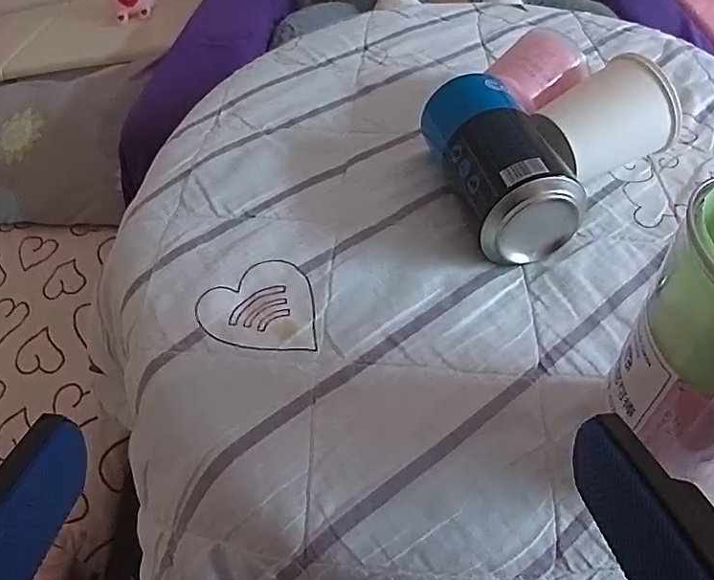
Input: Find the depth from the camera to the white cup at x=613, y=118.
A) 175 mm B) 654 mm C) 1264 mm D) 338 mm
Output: D
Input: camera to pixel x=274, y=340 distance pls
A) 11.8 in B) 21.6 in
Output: A
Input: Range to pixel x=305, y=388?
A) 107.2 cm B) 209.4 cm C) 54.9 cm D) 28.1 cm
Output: D
